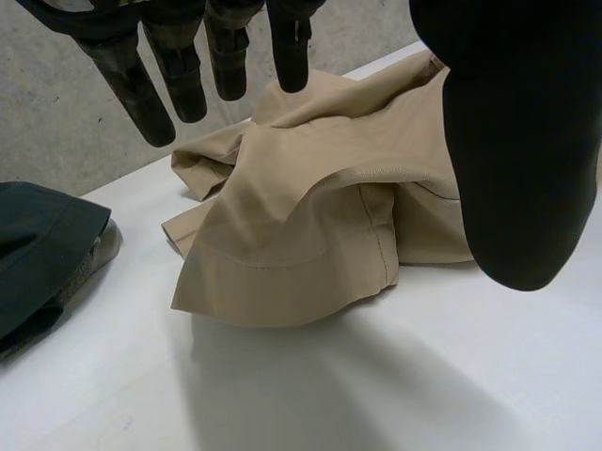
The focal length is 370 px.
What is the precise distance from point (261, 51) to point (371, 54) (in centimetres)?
24.8

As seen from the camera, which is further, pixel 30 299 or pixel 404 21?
pixel 404 21

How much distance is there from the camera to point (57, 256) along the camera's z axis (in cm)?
27.2

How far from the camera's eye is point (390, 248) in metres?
0.199

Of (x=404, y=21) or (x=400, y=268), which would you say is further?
(x=404, y=21)

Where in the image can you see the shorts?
(282, 263)

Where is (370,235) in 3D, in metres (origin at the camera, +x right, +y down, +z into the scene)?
(0.036, 0.004, 0.196)

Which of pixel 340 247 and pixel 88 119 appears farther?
pixel 88 119

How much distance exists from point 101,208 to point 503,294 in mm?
347

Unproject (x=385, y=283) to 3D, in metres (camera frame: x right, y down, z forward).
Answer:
(0.045, 0.029, 0.198)

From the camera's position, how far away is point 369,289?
195 millimetres

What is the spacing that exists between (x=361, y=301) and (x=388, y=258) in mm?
27

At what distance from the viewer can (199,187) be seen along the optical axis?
42.2cm

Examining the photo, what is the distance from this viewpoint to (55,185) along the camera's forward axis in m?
0.650

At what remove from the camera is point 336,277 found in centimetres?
19.2

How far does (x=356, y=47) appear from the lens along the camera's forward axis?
0.778 metres

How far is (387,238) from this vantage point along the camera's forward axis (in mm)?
199

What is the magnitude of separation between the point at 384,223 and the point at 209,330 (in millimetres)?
121
